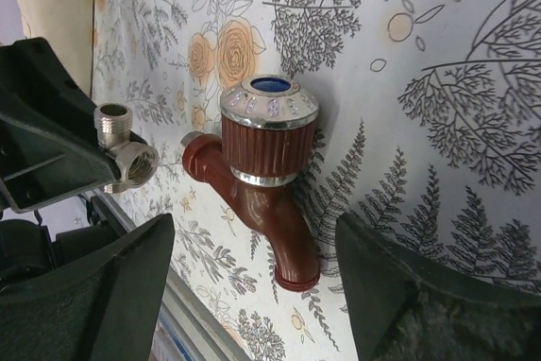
[request] With the origin at the fitting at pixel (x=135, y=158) and x increasing to the left in the image, is the red-brown faucet's x coordinate positive or negative?
Options: negative | positive
[reply] negative
[request] Once the image is turned upside down by a half-turn rotation, is the fitting on the left or right of the red-brown faucet?
Options: right | left
[reply] right
